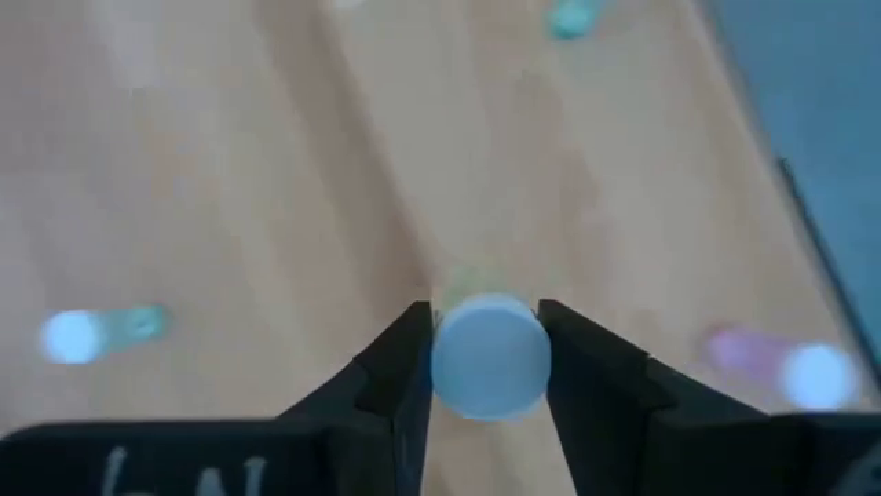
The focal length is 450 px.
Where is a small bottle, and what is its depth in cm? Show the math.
Pixel: (84, 332)
Edges: (103, 310), (105, 354)
Size in the image = sqrt((105 - 103)**2 + (354 - 310)**2) = 44 px
Actual size ~ 2.3 cm
Distance from the camera = focal length * actual size / size in the image = 450 * 2.3 / 44 = 23.5 cm
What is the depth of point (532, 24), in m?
0.244
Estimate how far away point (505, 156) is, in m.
0.241
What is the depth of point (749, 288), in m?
0.239
